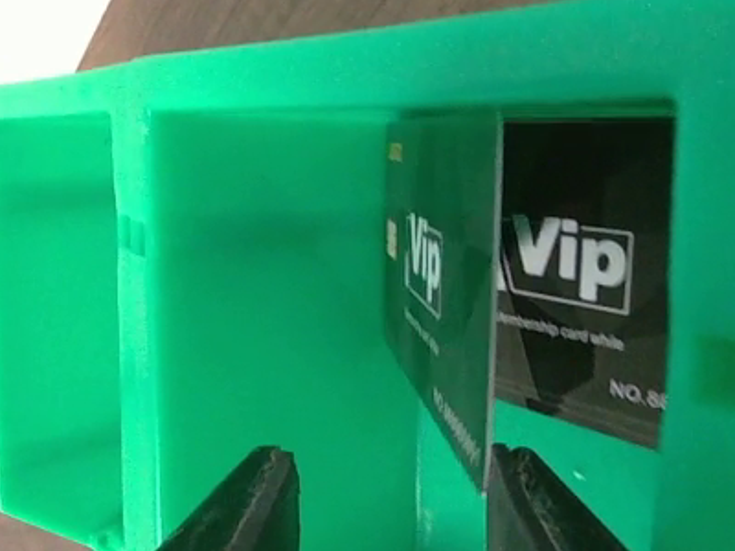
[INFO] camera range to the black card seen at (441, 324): 12.3 centimeters.
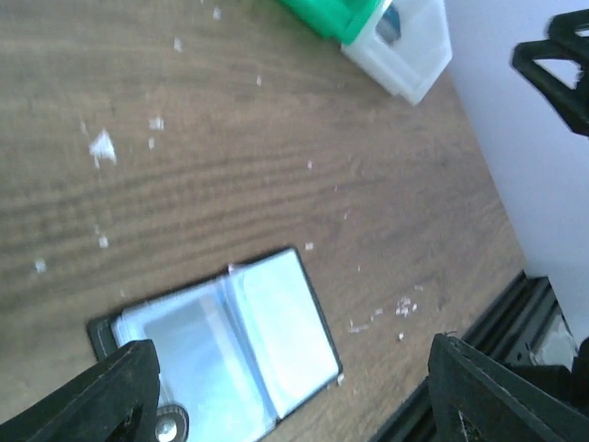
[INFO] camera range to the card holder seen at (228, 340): 23.5 centimeters.
